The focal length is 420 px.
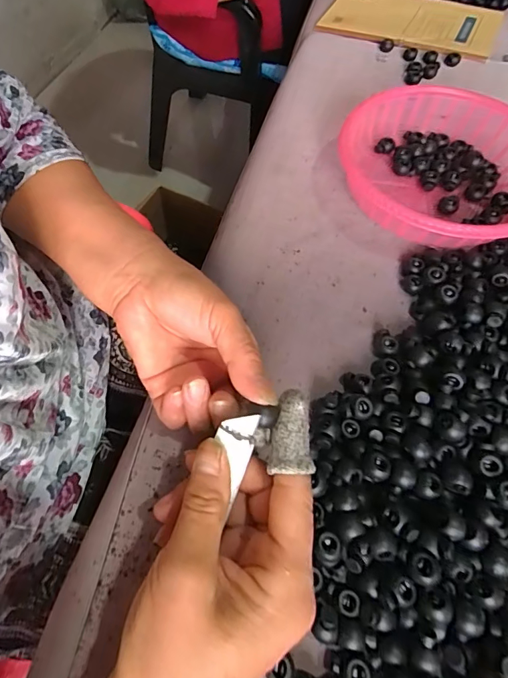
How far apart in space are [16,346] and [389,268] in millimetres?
291

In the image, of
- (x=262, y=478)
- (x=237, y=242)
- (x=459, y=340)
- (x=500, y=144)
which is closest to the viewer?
(x=262, y=478)

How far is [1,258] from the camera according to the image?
212 mm

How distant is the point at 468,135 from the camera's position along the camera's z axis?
1.355ft

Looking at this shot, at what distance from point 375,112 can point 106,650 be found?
45.4 centimetres

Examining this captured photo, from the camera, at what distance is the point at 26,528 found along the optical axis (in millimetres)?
301

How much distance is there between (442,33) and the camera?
20.80 inches

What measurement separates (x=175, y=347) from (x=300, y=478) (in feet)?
0.349

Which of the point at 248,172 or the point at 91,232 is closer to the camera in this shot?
the point at 91,232

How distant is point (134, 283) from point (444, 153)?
331 millimetres

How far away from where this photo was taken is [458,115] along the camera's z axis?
405mm

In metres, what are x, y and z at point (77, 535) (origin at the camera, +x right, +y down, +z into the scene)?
(-0.146, 0.148, 0.352)

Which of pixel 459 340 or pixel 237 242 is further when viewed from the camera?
pixel 237 242

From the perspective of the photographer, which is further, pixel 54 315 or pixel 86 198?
pixel 54 315

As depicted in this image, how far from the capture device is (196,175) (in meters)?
1.091

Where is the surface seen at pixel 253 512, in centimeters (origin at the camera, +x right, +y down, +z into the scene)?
(-0.5, 8.5, 24.7)

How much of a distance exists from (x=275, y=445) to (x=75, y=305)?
25.2 cm

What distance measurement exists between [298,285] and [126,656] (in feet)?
0.830

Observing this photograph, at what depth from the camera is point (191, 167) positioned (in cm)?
110.6

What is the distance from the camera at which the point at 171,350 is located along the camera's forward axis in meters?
0.275

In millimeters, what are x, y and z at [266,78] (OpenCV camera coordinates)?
(23, -536, 782)

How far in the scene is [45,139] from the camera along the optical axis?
11.31 inches

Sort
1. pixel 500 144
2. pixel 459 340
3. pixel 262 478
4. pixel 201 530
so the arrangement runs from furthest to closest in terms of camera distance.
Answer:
1. pixel 500 144
2. pixel 459 340
3. pixel 262 478
4. pixel 201 530
